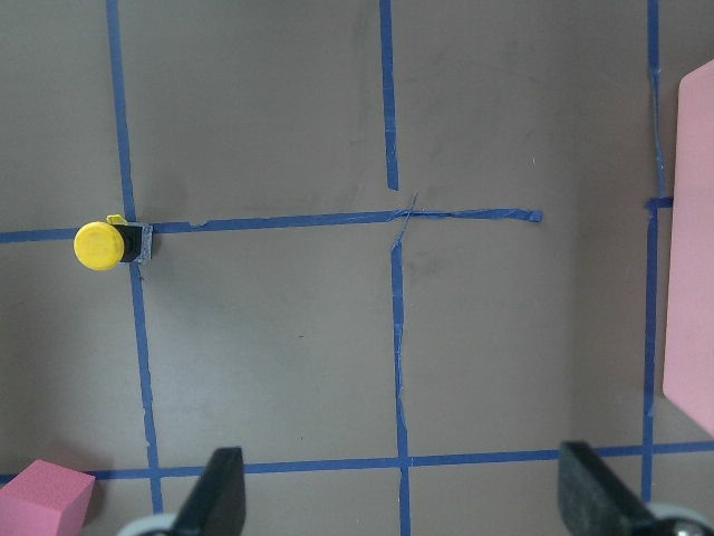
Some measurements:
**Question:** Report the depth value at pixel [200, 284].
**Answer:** Its depth is about 47.7 cm.

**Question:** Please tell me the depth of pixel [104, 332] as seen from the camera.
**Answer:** Close to 48.4 cm.

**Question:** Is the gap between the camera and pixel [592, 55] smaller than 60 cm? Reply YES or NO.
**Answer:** YES.

